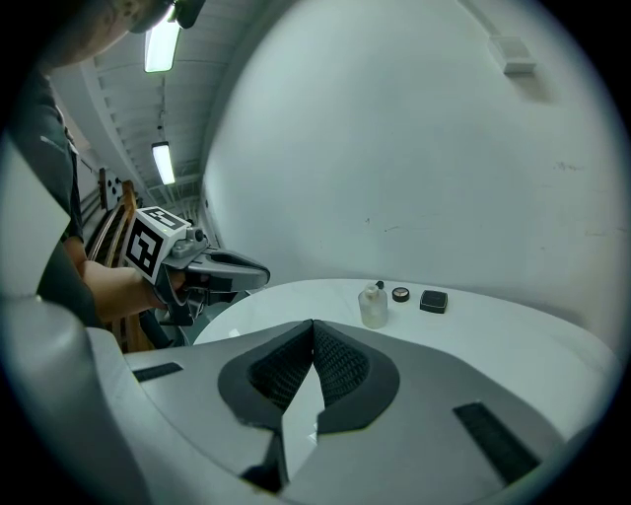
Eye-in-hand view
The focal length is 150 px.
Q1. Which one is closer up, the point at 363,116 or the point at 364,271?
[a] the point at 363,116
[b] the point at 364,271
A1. [a] the point at 363,116

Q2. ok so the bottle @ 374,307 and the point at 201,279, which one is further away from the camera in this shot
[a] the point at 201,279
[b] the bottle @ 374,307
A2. [b] the bottle @ 374,307

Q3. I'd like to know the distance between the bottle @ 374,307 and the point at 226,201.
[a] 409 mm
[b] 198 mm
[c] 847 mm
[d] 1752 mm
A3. [d] 1752 mm

